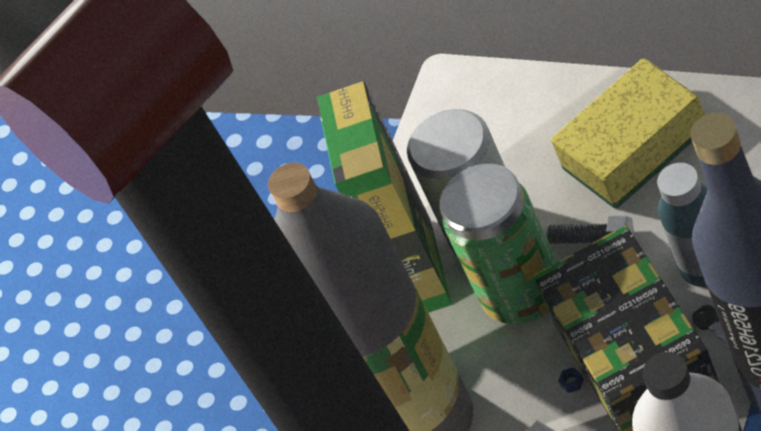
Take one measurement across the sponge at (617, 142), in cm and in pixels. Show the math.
Actual size ≈ 11.2 cm
Edge pixels: (577, 179), (683, 85)
Size in the image = √((683 − 577)² + (179 − 85)²) = 142 px
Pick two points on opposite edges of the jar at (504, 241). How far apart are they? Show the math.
Actual size ≈ 6.7 cm
Edge pixels: (460, 261), (541, 225)
Size in the image = √((541 − 460)² + (261 − 225)²) = 89 px
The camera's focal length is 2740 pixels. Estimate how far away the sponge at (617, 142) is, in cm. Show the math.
Depth = focal length × actual size ÷ size in the image = 2740 × 11.2 ÷ 142 = 216.1 cm
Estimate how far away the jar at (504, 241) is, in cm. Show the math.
Depth = focal length × actual size ÷ size in the image = 2740 × 6.7 ÷ 89 = 206.3 cm
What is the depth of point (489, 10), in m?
2.55
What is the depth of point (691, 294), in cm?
209.2
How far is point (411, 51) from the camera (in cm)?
263.3
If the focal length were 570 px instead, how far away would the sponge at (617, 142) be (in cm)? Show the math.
Depth = focal length × actual size ÷ size in the image = 570 × 11.2 ÷ 142 = 45.0 cm
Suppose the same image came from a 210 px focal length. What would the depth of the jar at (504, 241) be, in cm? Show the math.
Depth = focal length × actual size ÷ size in the image = 210 × 6.7 ÷ 89 = 15.8 cm
